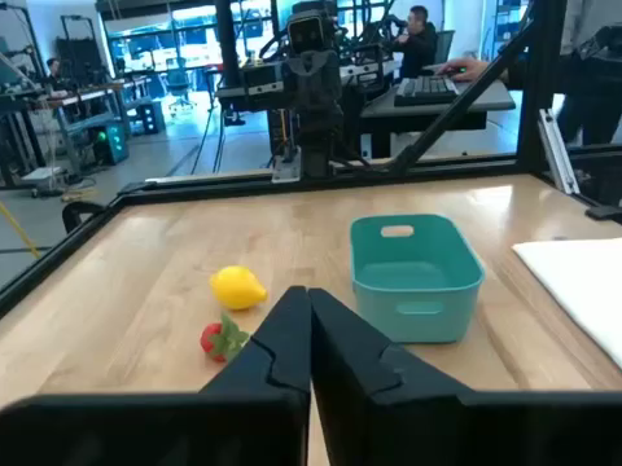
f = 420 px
lateral correction for the lemon - left 4.4cm
the teal tupperware tub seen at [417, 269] L/R of the fingertips - right
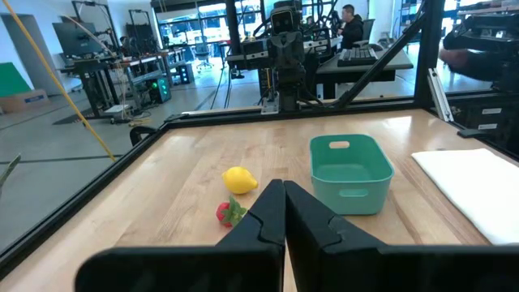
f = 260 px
lateral correction for the lemon - left 4.4cm
the teal tupperware tub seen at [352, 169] L/R of the fingertips - right
